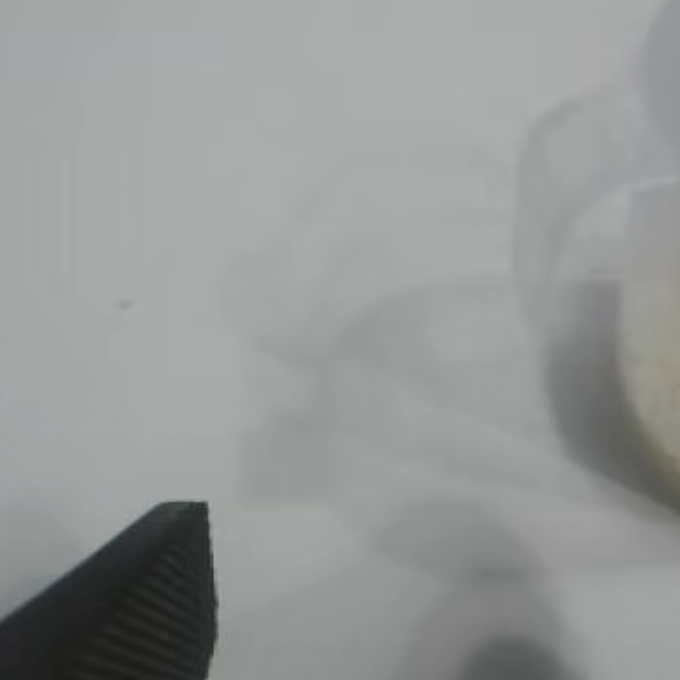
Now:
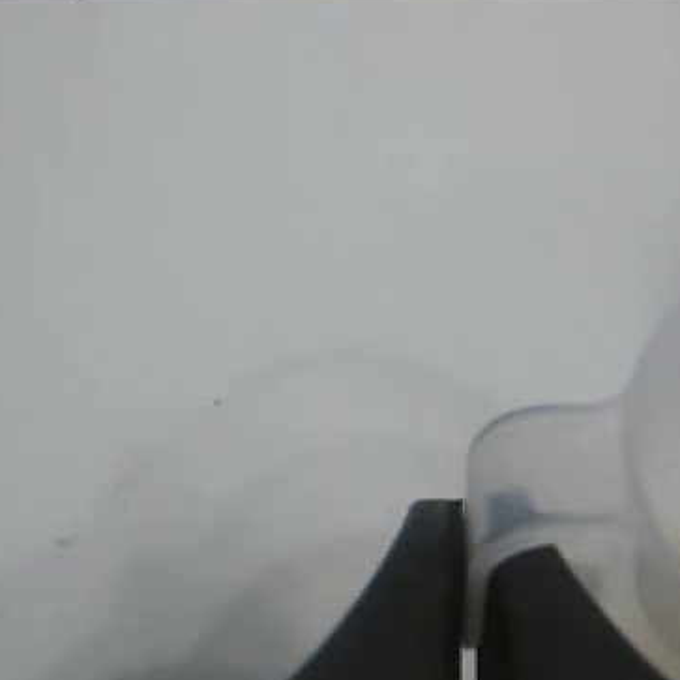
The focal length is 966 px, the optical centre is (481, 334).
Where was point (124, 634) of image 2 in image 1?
[165, 396]
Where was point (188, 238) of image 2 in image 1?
[185, 82]
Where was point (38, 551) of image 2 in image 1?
[86, 341]
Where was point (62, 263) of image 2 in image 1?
[76, 113]
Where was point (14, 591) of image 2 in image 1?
[70, 371]
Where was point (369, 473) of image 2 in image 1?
[362, 261]
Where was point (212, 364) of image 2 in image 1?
[217, 185]
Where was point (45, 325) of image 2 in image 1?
[68, 165]
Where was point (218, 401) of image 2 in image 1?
[225, 215]
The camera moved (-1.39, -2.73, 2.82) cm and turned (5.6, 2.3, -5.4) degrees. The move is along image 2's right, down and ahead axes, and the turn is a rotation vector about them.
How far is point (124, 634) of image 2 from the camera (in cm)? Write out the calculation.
Match in image 1: (165, 396)
Lens distortion: small
With the camera's turn undone = (165, 396) rotated by (-5.6, -2.3, 5.4) degrees = (109, 460)
Parallax in y = 460 − 634 = -174 px
Pixels from centre = 460 − 334 = 126 px
Depth = (focal length × move down − pixels from centre × move ahead) / parallax = (966 × (-2.73) − 126 × 2.82) / (-174) = (-2637.18 − 355.32) / (-174) = -2992.5 / (-174) = 17.2 cm
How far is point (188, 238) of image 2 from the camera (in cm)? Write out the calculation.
Match in image 1: (185, 82)
Lens distortion: small
With the camera's turn undone = (185, 82) rotated by (-5.6, -2.3, 5.4) degrees = (170, 150)
Parallax in y = 150 − 238 = -88 px
Pixels from centre = 150 − 334 = -184 px
Depth = (focal length × move down − pixels from centre × move ahead) / parallax = (966 × (-2.73) − (-184) × 2.82) / (-88) = (-2637.18 − (-518.88)) / (-88) = -2118.3 / (-88) = 24.1 cm
